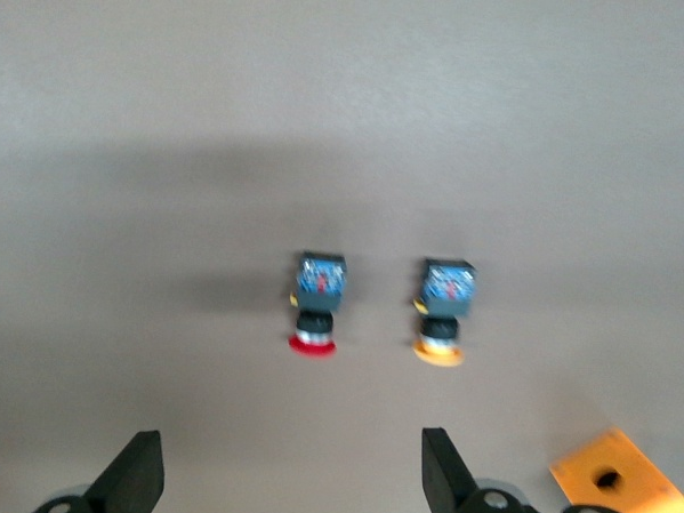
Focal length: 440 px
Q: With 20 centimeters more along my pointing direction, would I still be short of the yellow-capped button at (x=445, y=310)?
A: No.
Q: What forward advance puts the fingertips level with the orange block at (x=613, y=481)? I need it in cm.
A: About 17.9 centimeters.
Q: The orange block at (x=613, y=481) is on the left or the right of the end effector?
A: Right.
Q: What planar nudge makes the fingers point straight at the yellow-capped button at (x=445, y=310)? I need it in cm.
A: 10.5 centimeters to the right, 1.5 centimeters up.
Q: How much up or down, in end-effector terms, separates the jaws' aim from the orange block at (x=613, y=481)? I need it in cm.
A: 13.1 centimeters down.
